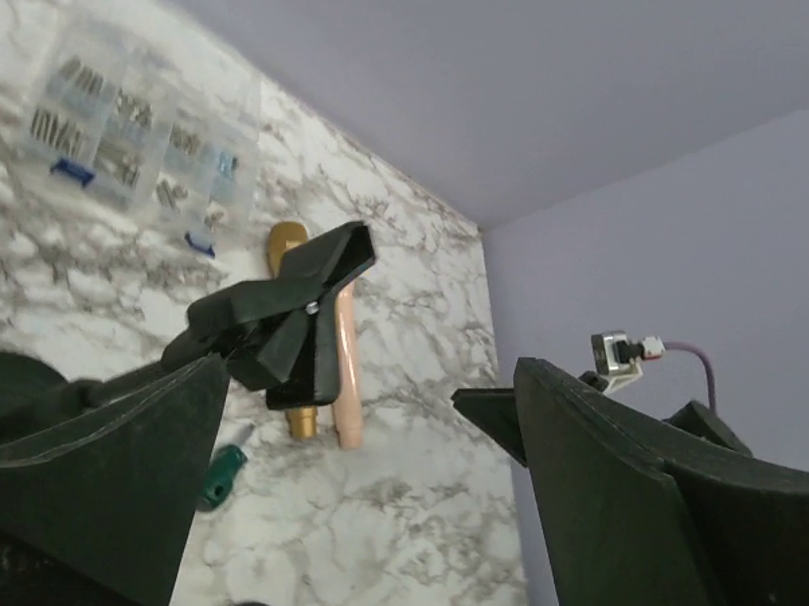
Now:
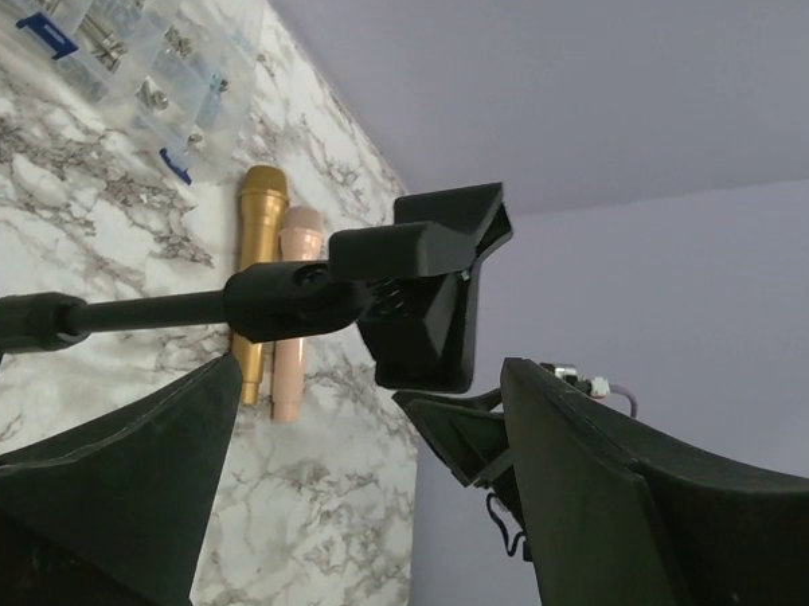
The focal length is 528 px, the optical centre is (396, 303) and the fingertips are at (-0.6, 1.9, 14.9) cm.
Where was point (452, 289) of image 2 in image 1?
[300, 324]
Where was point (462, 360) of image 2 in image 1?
[319, 379]
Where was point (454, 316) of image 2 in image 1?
[305, 346]
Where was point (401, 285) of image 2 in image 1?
[253, 328]
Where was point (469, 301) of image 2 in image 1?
[320, 331]
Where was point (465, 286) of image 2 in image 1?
[314, 319]
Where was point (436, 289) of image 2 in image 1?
[275, 329]
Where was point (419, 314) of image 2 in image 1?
[256, 352]
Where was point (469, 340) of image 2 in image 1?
[328, 360]
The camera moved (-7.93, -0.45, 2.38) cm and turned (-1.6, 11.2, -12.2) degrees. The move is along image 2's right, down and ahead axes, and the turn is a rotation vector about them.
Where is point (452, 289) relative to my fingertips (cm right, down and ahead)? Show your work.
Match in image 1: (300, 324)
Lens distortion: small
Without the rotation = (300, 324) rotated by (1.6, -11.2, 12.2) degrees = (188, 277)
Shift in x = 188 − 452 = -264 px
Pixels from centre = 188 − 396 = -208 px
Depth = (focal length × move right − pixels from centre × move ahead) / shift = (528 × (-7.93) − (-208) × 2.38) / (-264) = (-4187.04 − (-495.04)) / (-264) = -3692 / (-264) = 14.0 cm
Right of the camera = (x − centre x) × depth / focal length = (452 − 396) × 14.0 / 528 = 1.5 cm
Down from the camera = (y − centre y) × depth / focal length = (289 − 303) × 14.0 / 528 = -0.4 cm
From the fingertips = (right, down, depth) − fingertips = (1.5, -0.4, 14.0) − (-0.6, 1.9, 14.9) = (2.1, -2.3, -0.9) cm
Would closing now pinch that exact spot? no
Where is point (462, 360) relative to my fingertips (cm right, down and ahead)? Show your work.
Match in image 1: (319, 379)
Lens distortion: small
Without the rotation = (319, 379) rotated by (1.6, -11.2, 12.2) degrees = (196, 337)
Shift in x = 196 − 462 = -266 px
Pixels from centre = 196 − 396 = -200 px
Depth = (focal length × move right − pixels from centre × move ahead) / shift = (528 × (-7.93) − (-200) × 2.38) / (-266) = (-4187.04 − (-476)) / (-266) = -3711.04 / (-266) = 14.0 cm
Right of the camera = (x − centre x) × depth / focal length = (462 − 396) × 14.0 / 528 = 1.8 cm
Down from the camera = (y − centre y) × depth / focal length = (360 − 303) × 14.0 / 528 = 1.5 cm
From the fingertips = (right, down, depth) − fingertips = (1.8, 1.5, 14.0) − (-0.6, 1.9, 14.9) = (2.4, -0.4, -0.9) cm
Would closing now pinch that exact spot? maybe
